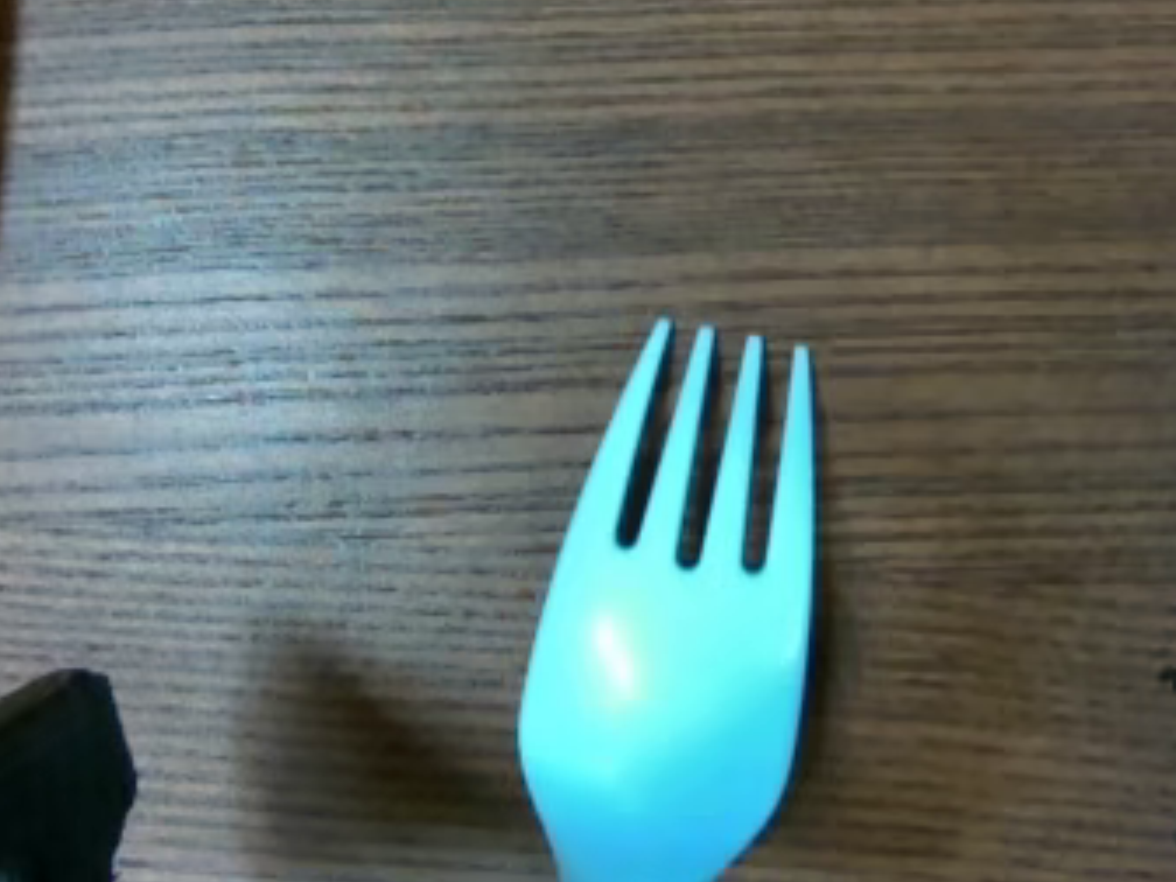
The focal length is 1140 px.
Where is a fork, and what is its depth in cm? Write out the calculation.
Position in the image: (673, 642)
Edges: (540, 621), (802, 669)
Span in pixels = sqrt((802 - 540)**2 + (669 - 621)**2) = 266 px
Actual span ~ 2.6 cm
Distance = focal length * actual span / span in pixels = 1140 * 2.6 / 266 = 11.1 cm
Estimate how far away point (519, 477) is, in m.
0.119
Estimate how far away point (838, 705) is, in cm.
11.5
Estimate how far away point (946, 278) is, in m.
0.119
